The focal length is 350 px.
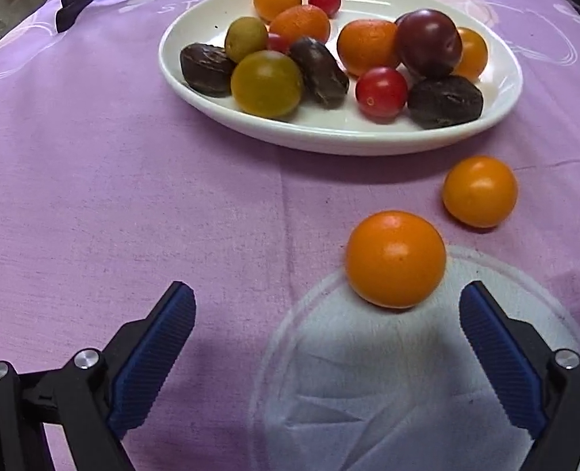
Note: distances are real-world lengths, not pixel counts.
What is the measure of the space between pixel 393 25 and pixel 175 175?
0.16 m

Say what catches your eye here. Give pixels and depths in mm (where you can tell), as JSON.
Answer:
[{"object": "cloth", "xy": [72, 215], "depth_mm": 167}, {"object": "plate", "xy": [502, 100]}, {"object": "pale printed circle", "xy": [389, 416], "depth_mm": 116}]

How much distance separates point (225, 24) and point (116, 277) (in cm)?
22.8

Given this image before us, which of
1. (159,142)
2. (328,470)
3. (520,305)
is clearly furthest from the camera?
(159,142)

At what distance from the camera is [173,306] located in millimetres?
104

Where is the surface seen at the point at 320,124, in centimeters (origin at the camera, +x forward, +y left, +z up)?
(19.0, -1.6, 6.2)

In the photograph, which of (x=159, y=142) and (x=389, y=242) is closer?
(x=389, y=242)

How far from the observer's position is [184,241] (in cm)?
15.9

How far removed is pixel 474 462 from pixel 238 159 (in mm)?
181

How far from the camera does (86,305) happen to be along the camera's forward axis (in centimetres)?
14.1

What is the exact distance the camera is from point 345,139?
0.14 metres

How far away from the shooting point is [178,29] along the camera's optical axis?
0.725ft

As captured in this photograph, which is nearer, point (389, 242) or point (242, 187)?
point (389, 242)

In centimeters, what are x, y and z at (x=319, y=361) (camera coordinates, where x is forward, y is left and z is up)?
(12.9, -1.0, -4.8)

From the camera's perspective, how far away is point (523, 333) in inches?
3.05

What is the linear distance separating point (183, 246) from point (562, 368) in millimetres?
150

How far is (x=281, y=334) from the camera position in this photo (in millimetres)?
136

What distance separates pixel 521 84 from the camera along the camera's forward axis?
167mm
